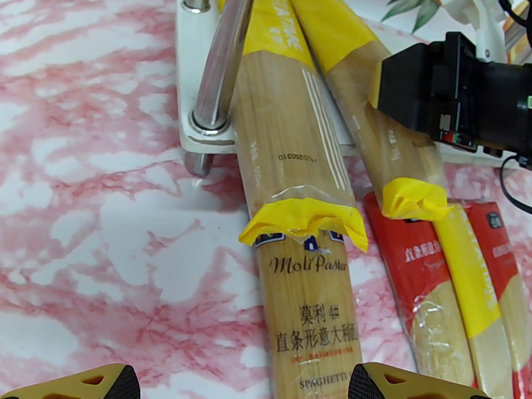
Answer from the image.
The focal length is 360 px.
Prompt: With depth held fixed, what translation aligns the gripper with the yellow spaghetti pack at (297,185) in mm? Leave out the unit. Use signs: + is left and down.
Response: [-42, -3]

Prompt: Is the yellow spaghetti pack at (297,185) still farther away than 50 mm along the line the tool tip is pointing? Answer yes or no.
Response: yes

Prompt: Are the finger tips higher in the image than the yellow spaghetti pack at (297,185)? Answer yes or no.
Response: no

